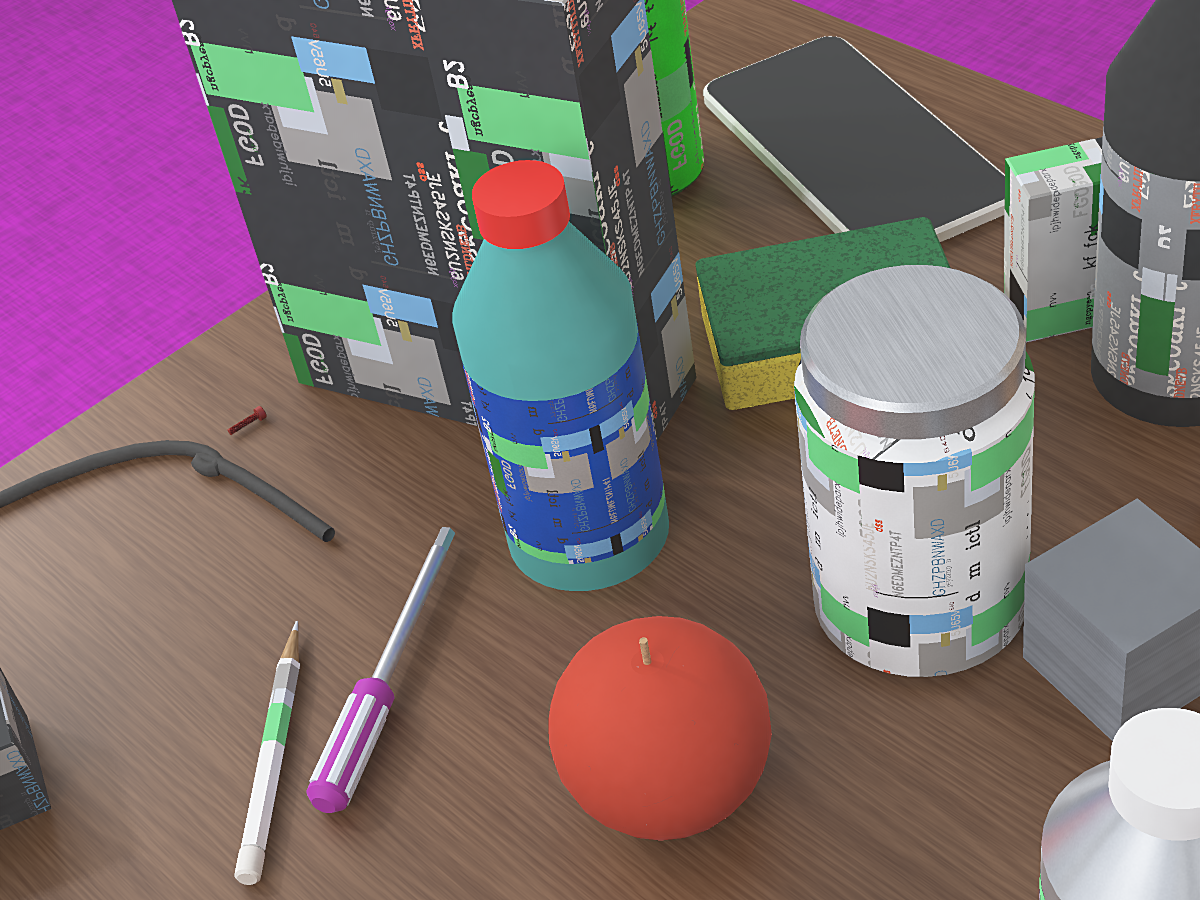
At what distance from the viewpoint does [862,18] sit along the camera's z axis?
84.60 inches

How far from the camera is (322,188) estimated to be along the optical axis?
2.351 ft

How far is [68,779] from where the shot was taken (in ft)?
2.210

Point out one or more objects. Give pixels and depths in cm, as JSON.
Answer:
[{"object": "cube", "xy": [1117, 617], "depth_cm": 60.1}]

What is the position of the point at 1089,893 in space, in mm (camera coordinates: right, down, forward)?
(122, 110, 477)

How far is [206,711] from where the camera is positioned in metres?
0.687

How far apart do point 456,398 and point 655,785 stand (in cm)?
23.6

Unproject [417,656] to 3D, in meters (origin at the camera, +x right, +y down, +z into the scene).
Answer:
(-0.066, 0.074, 0.692)

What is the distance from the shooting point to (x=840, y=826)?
2.020ft

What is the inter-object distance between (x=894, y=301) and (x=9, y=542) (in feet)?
1.233

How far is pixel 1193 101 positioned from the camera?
628mm

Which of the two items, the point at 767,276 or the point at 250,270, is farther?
the point at 250,270

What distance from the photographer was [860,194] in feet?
2.746

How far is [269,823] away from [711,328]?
26.0 centimetres

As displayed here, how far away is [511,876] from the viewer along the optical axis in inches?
24.38

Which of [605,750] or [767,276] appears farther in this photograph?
[767,276]

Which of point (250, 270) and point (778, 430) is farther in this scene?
point (250, 270)

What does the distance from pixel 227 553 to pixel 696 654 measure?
0.759 feet
